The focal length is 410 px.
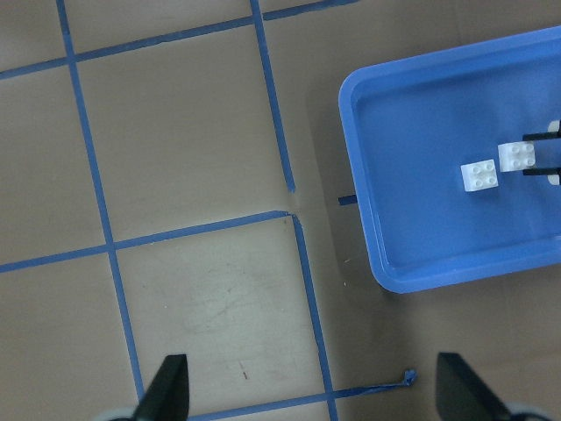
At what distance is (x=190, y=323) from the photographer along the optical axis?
51.9 centimetres

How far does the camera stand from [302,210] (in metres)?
0.509

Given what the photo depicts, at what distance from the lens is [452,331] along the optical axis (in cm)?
50.7

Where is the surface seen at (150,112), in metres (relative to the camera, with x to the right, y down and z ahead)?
(-0.167, -0.125, 0.512)

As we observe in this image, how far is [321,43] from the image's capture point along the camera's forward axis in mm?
500

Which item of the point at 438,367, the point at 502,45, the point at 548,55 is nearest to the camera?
the point at 438,367

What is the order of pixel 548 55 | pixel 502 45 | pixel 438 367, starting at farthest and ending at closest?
pixel 548 55, pixel 502 45, pixel 438 367

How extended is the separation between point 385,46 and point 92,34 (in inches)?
14.41

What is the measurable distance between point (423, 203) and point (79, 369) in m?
0.489

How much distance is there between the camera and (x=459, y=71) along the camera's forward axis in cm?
49.0

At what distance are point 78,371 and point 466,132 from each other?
22.76 inches

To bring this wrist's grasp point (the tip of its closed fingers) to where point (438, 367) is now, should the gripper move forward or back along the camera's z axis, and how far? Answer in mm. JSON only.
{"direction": "back", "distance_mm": 18}

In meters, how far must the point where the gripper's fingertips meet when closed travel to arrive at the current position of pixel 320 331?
0.367

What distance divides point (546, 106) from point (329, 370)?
42.1 cm

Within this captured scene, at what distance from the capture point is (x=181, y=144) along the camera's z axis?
512 millimetres

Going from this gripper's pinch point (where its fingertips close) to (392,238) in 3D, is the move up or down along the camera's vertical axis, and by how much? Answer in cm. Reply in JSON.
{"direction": "up", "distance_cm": 2.5}

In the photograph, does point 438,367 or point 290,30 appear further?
point 290,30

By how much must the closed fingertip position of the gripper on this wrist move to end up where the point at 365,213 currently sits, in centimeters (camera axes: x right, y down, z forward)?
(8.4, -5.6, 31.4)

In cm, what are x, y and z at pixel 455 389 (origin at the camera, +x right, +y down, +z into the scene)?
(5.5, 5.6, 12.9)

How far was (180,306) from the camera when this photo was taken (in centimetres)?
51.9

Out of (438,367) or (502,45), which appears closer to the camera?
(438,367)

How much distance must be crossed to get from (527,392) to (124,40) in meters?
0.670

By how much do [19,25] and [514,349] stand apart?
0.745 m

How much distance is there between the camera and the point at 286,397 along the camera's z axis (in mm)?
518

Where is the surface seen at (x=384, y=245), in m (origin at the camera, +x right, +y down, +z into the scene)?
(0.126, 0.041, 0.506)

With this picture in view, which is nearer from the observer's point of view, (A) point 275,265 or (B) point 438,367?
(B) point 438,367

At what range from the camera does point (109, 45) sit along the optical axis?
511 mm
